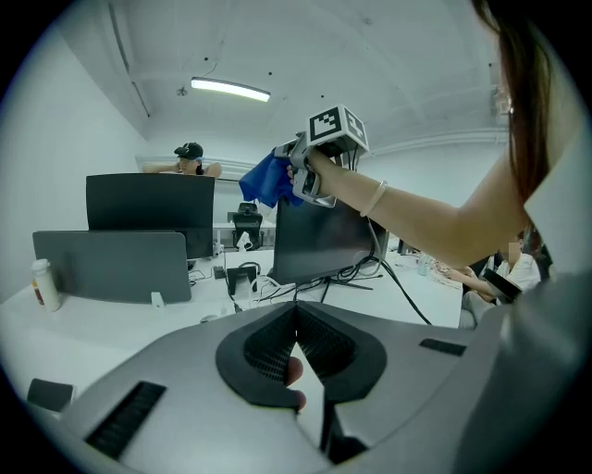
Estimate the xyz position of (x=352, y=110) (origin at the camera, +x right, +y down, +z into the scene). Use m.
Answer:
(1.227, -2.622, 2.256)

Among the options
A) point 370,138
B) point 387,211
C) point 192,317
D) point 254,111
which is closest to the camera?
point 387,211

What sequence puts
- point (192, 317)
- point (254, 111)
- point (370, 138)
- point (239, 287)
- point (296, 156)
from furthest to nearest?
point (370, 138), point (254, 111), point (239, 287), point (192, 317), point (296, 156)

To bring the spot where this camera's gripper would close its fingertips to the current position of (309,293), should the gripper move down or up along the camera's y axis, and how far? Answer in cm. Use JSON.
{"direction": "down", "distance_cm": 19.2}

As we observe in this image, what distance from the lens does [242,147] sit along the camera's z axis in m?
2.712

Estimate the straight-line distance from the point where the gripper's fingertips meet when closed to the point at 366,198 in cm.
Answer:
17.7

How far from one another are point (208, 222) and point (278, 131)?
347.6 cm

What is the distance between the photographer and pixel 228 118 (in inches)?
93.98

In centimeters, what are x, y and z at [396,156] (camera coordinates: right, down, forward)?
(247.4, -189.0, 271.0)

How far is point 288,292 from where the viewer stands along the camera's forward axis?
1.730 feet

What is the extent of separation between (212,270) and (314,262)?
0.558 metres

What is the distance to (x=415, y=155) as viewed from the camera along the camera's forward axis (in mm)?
2338

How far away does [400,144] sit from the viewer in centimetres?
238.6

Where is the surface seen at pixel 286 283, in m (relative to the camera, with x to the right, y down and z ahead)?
(-0.027, 0.155, 0.421)

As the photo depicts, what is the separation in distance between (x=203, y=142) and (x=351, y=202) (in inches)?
135.70

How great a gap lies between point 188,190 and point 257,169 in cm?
39.3

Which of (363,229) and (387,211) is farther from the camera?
(363,229)

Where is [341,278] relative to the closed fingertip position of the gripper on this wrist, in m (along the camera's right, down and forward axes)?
(0.235, 0.175, 0.577)

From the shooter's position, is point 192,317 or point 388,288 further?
point 388,288

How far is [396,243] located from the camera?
168.7cm

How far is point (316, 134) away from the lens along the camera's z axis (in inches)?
7.31

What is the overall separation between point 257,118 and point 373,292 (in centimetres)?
372.2

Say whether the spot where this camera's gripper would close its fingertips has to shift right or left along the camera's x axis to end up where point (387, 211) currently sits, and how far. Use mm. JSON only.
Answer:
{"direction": "right", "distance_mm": 133}

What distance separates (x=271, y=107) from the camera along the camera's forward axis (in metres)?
2.279

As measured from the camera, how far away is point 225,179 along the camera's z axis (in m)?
2.964

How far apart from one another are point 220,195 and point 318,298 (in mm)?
3355
